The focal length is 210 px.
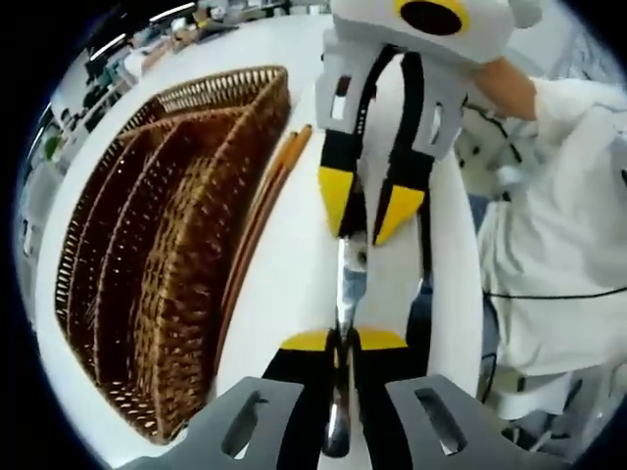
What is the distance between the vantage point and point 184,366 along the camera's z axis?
0.084 meters

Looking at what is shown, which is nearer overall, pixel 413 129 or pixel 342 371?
pixel 413 129

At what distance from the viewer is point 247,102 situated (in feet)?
0.668

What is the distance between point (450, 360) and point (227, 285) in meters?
0.166

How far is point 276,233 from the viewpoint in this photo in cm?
14.5

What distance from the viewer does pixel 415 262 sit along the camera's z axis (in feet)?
0.463

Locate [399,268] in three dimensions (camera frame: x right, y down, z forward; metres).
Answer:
(0.047, 0.019, 0.139)

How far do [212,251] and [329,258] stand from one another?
78 mm

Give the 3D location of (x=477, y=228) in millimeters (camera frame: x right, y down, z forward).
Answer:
(332, -30, 390)

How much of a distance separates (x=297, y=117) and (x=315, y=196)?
0.110m

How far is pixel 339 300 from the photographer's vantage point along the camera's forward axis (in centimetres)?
12.8

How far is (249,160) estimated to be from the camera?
0.143 meters

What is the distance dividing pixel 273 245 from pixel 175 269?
0.233ft

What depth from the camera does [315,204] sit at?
15.5cm

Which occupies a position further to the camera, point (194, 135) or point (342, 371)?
point (194, 135)

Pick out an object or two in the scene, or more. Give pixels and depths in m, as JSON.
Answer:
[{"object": "wicker tray", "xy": [167, 245], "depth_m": 0.130}, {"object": "white bench", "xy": [284, 284], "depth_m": 0.132}]

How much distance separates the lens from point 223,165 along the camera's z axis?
11.4 centimetres

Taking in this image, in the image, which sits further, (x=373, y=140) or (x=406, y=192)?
(x=373, y=140)
